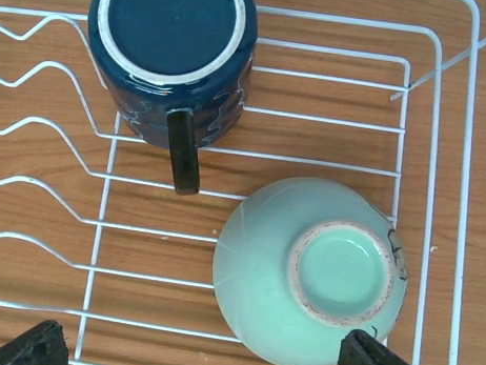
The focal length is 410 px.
If a flashlight at the pale green cup were aimed straight at the dark blue mug, which way across the photo would its beam point, left or right?
left
If the camera photo were rotated 360 degrees, which side of the pale green cup would the dark blue mug appear on: left or right?
left
Suppose the gripper picks items starting from the bottom of the frame and working up. Which of the pale green cup or the dark blue mug does it pick second?
the dark blue mug
